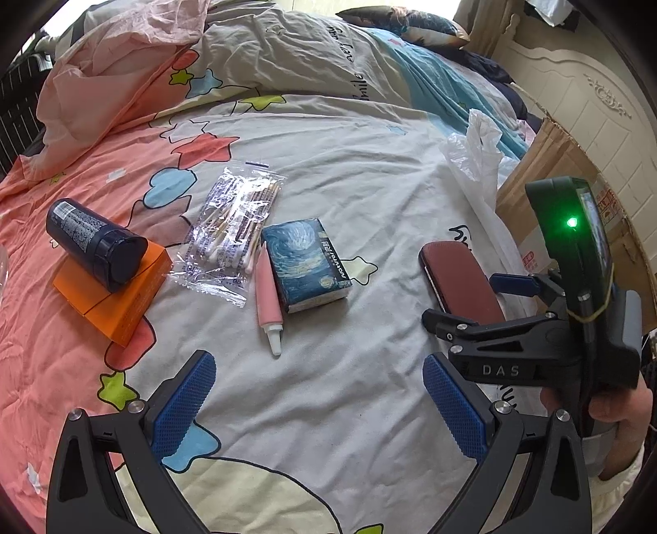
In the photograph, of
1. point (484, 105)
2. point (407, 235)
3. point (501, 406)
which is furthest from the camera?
point (484, 105)

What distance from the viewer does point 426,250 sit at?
20.1cm

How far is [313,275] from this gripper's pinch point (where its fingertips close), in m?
0.050

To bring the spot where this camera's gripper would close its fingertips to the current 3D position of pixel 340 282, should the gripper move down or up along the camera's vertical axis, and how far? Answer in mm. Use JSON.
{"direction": "up", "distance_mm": 34}

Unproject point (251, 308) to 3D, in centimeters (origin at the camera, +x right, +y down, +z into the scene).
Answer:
(-4.6, 1.8, 16.8)

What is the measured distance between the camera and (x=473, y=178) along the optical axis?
8.50 inches

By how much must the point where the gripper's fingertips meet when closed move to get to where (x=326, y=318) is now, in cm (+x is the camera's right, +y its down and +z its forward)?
(0.5, -1.0, 4.0)

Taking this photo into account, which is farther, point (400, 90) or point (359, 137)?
point (400, 90)

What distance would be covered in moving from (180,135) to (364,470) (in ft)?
1.304

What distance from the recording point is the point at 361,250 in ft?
0.670

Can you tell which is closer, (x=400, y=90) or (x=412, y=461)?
(x=412, y=461)

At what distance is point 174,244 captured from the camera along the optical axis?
0.182 metres

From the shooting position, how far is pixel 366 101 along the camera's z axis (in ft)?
1.088

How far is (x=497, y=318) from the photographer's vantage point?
170 millimetres

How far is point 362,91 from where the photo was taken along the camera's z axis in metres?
0.342

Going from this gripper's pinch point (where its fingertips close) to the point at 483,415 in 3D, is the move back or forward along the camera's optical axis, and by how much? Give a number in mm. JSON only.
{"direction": "back", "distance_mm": 70}

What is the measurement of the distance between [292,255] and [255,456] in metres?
0.135

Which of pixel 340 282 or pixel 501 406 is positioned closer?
pixel 501 406

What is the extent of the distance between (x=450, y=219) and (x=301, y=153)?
7.04 inches

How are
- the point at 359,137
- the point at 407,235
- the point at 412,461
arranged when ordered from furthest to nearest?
the point at 359,137
the point at 407,235
the point at 412,461

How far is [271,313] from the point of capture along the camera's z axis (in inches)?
6.15

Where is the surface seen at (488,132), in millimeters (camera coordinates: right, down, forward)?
(206, -181, 215)

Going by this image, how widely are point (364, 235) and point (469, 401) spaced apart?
0.544 ft

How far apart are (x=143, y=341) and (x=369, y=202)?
0.749 feet

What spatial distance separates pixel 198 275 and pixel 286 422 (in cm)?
11.7

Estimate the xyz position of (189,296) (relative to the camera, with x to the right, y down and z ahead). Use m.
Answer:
(-0.093, 0.011, 0.165)

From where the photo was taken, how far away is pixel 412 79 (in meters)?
0.361
